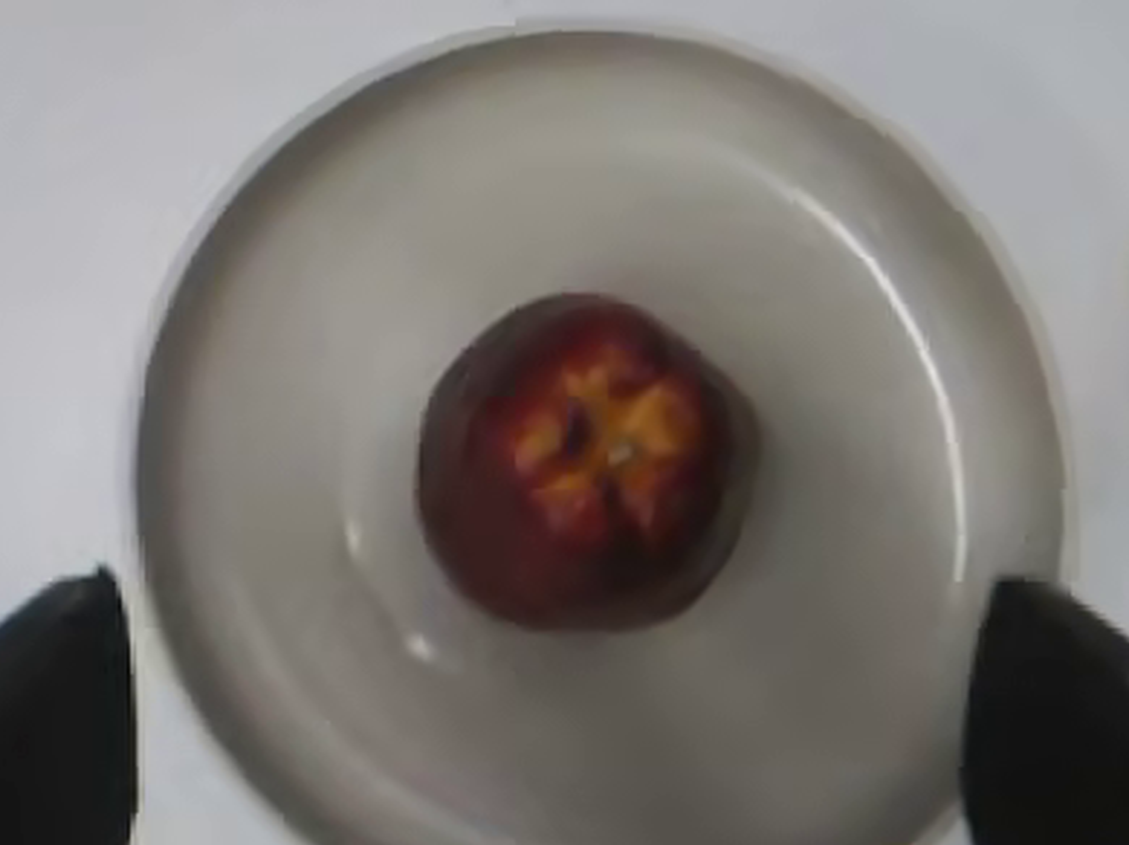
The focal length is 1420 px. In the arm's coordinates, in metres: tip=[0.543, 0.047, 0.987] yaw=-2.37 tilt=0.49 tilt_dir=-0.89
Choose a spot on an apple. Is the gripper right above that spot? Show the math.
Apple: at (586, 461)
Going straight down, the gripper lands at: (490, 560)
Offset right in the image ≈ 0.017 m
Offset up in the image ≈ 0.019 m
Image right, in the arm's axes = (cos(yaw), sin(yaw)) = (cos(-2.37), sin(-2.37)) = (-0.717, -0.697)
Image up, in the arm's axes = (-sin(yaw), cos(yaw)) = (0.697, -0.717)
Move = offset right × image right + offset up × image up = 0.017 × (-0.717, -0.697) + 0.019 × (0.697, -0.717) = (0.001, -0.025) m
New position = tip + move = (0.543, 0.047) + (0.001, -0.025) = (0.544, 0.022) m
Distance to move = √(0.001² + (-0.025)²) = 0.025 m
Lined up (within 0.02 m)? 0.025 ≥ 0.02, so no
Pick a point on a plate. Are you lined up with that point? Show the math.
Plate: at (864, 380)
Going straight down, the gripper lands at: (490, 560)
Offset right in the image ≈ 0.090 m
Offset up in the image ≈ 0.039 m
Image right, in the arm's axes = (cos(yaw), sin(yaw)) = (cos(-2.37), sin(-2.37)) = (-0.717, -0.697)
Image up, in the arm's axes = (-sin(yaw), cos(yaw)) = (0.697, -0.717)
Move = offset right × image right + offset up × image up = 0.090 × (-0.717, -0.697) + 0.039 × (0.697, -0.717) = (-0.037, -0.091) m
New position = tip + move = (0.543, 0.047) + (-0.037, -0.091) = (0.506, -0.044) m
Distance to move = √((-0.037)² + (-0.091)²) = 0.098 m
Lined up (within 0.02 m)? 0.098 ≥ 0.02, so no
